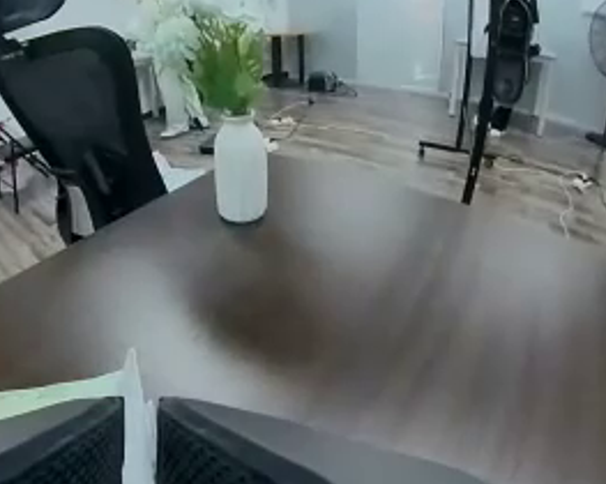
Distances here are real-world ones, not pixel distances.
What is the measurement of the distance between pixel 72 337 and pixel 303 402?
0.196m

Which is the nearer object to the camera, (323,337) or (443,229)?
(323,337)

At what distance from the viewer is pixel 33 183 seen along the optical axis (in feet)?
6.939

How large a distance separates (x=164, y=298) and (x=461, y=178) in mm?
2596

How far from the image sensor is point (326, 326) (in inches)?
11.73

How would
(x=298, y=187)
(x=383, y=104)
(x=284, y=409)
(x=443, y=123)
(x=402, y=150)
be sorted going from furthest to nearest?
(x=383, y=104), (x=443, y=123), (x=402, y=150), (x=298, y=187), (x=284, y=409)

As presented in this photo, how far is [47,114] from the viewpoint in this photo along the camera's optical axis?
0.631 metres

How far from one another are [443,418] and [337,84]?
499.4 centimetres

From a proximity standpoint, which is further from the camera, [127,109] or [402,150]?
[402,150]

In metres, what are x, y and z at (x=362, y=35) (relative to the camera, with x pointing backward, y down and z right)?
(-4.384, -2.599, 0.935)

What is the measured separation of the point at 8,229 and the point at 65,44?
1780mm

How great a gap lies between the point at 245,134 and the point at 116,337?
24.9cm

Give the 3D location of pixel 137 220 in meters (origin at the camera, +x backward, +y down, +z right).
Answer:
(-0.411, -0.029, -0.209)

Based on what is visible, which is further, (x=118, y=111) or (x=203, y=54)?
(x=118, y=111)

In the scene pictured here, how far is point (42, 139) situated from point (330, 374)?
91.3 cm

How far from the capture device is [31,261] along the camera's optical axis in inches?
54.25

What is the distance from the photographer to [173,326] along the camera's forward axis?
27.7 cm

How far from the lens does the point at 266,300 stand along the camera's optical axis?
31.5cm

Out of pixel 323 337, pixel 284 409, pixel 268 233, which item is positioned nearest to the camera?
pixel 284 409

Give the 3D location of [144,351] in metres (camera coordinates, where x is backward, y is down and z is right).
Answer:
(-0.249, 0.090, -0.120)

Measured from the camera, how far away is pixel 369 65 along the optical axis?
455.9cm

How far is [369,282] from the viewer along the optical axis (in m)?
0.349

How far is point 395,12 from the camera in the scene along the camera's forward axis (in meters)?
4.100
